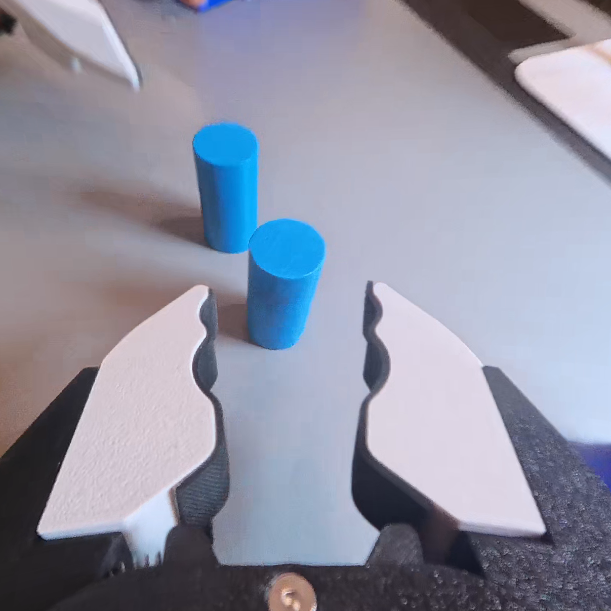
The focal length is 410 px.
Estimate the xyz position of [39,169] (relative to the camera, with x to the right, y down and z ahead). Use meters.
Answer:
(-0.160, -0.081, 0.242)

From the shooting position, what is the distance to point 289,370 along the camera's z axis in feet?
0.641

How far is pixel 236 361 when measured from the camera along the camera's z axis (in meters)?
0.195

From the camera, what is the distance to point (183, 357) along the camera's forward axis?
0.308 feet

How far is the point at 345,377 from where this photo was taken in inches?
7.76

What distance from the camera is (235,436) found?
0.177 metres

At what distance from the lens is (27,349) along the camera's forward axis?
18.5 cm

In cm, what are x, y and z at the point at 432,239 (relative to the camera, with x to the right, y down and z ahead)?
(7.7, -3.9, 25.1)

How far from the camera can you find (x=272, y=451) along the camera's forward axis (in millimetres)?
175

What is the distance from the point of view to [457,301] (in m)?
0.229

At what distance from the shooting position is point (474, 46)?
377 millimetres

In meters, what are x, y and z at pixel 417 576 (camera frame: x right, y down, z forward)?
(0.014, 0.035, 0.051)
